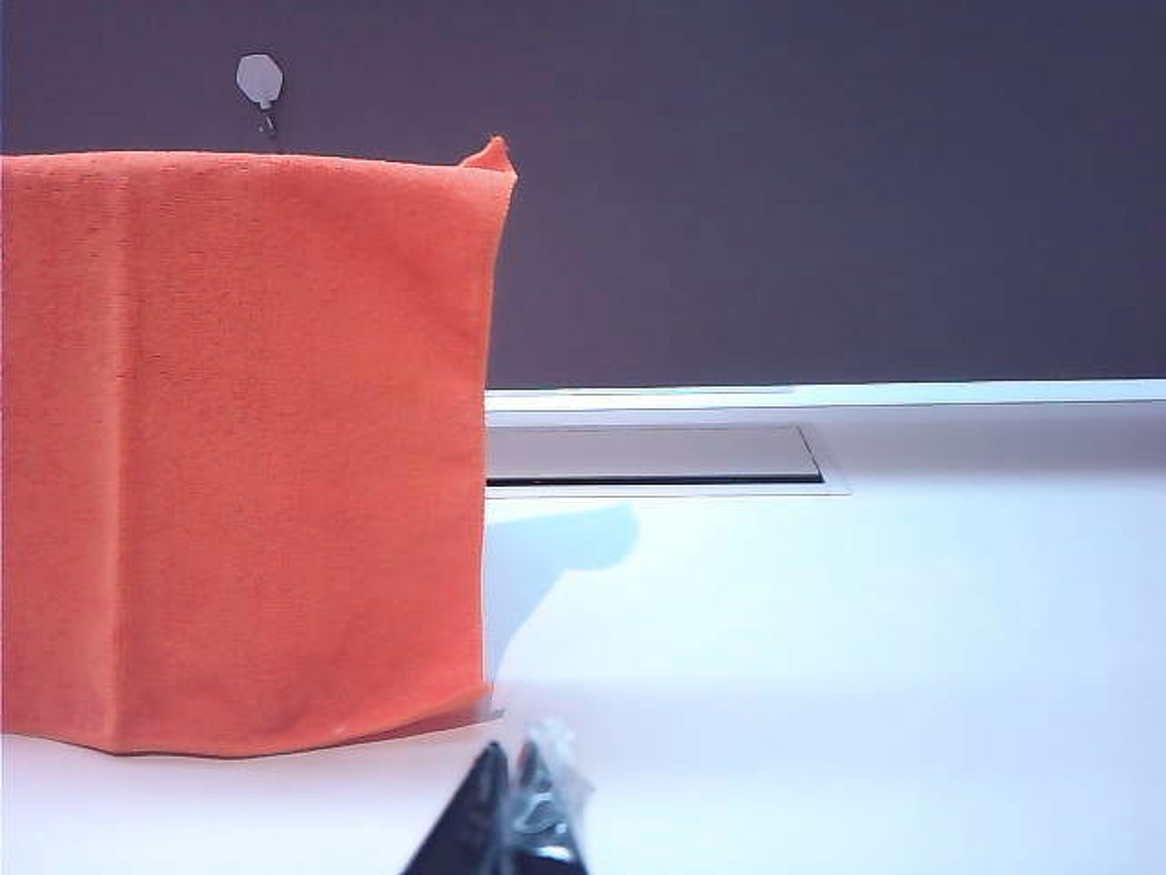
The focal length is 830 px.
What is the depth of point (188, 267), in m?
0.323
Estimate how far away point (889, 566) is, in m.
0.452
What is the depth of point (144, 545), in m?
0.333
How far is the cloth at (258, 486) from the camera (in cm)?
33.0
